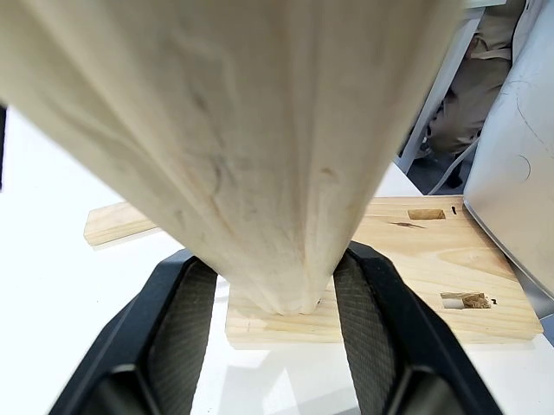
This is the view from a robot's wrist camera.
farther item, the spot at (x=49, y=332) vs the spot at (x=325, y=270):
spot at (x=49, y=332)
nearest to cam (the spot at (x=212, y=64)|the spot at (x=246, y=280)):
spot at (x=212, y=64)
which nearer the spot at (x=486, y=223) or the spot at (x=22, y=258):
spot at (x=486, y=223)
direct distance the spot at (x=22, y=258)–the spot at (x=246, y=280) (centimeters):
30.3
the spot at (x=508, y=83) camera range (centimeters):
20.8
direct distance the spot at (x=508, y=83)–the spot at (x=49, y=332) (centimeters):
43.0
